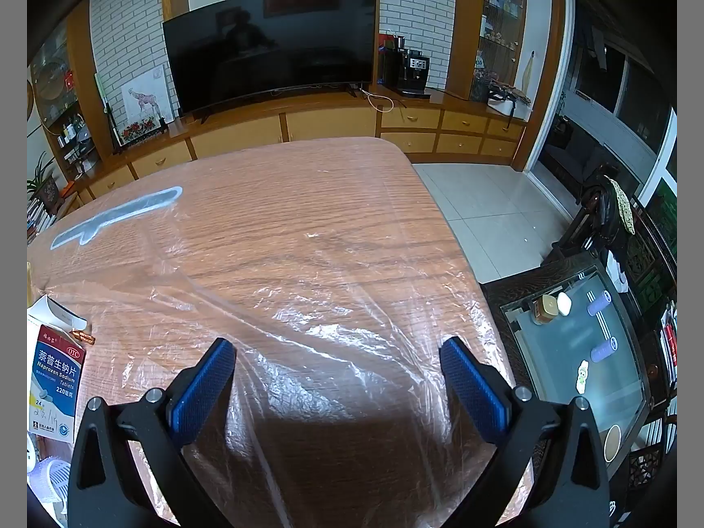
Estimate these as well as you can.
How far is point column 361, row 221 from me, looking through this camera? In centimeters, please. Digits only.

16.5

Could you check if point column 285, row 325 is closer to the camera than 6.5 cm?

no

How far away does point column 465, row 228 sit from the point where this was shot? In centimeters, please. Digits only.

126.4

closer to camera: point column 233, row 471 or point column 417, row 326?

point column 233, row 471

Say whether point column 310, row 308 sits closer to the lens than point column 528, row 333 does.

yes

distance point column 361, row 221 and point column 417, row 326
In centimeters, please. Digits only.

7.9

